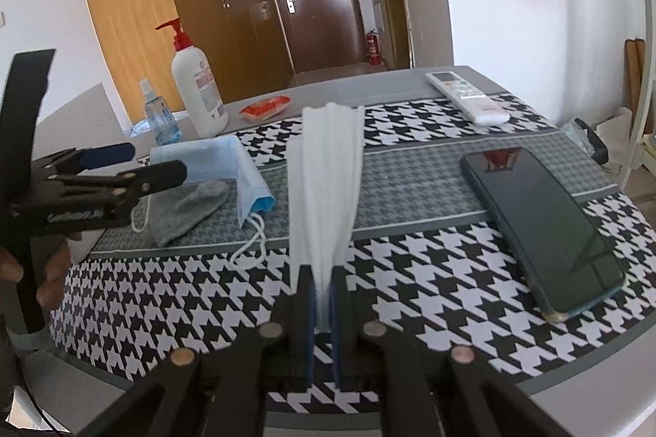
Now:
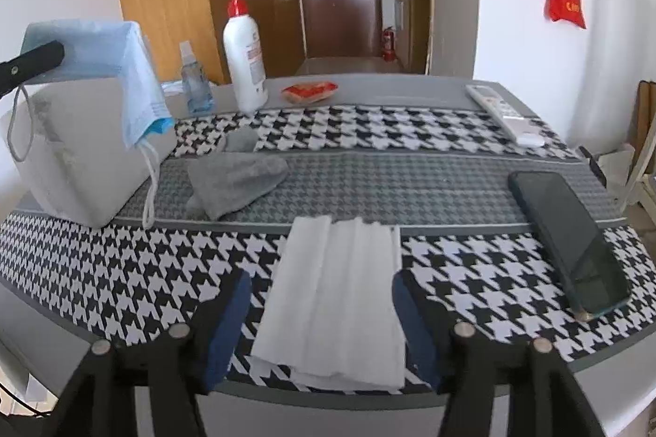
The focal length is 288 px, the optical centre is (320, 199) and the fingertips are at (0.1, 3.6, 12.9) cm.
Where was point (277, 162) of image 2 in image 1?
[217, 185]
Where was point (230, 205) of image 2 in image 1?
[174, 231]
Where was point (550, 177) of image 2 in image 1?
[515, 153]
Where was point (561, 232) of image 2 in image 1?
[522, 215]
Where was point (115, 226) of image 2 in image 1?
[89, 260]
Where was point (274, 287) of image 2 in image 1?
[203, 304]
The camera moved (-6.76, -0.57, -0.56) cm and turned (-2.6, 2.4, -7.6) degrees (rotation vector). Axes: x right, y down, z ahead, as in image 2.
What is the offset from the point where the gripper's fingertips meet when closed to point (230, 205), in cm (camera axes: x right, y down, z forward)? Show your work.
Match in image 1: (174, 231)
Lens distortion: too large to triangulate
Depth by eye ≈ 23.8 cm
Right of the camera ≈ -7.7 cm
Down from the camera ≈ 0.5 cm
Offset = (right, down, depth) − fingertips = (-7.7, 0.5, 23.8) − (0.1, 3.6, 12.9) = (-7.8, -3.1, 10.9) cm
Between the fingers? no
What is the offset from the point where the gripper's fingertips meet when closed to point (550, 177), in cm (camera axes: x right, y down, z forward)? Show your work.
Match in image 1: (515, 153)
Lens distortion: too large to triangulate
Depth by eye ≈ 22.7 cm
Right of the camera ≈ 24.0 cm
Down from the camera ≈ -2.3 cm
Offset = (right, down, depth) − fingertips = (24.0, -2.3, 22.7) − (0.1, 3.6, 12.9) = (23.9, -5.9, 9.8) cm
Between the fingers? no
